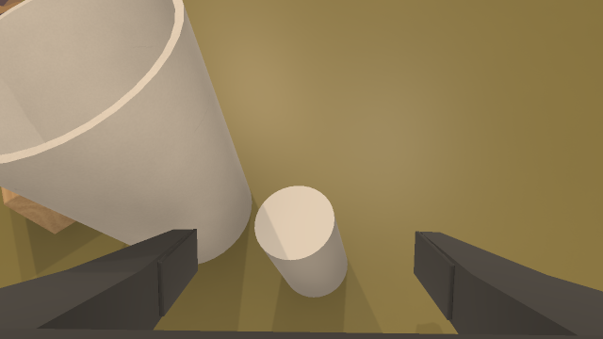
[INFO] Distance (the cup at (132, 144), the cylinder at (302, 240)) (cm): 6.7
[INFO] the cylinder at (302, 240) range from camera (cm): 14.5
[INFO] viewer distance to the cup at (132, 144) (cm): 11.5
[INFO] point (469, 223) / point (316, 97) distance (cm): 11.8
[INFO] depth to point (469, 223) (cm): 18.5
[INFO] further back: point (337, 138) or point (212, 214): point (337, 138)
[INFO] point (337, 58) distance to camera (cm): 26.5
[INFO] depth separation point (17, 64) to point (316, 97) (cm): 9.5
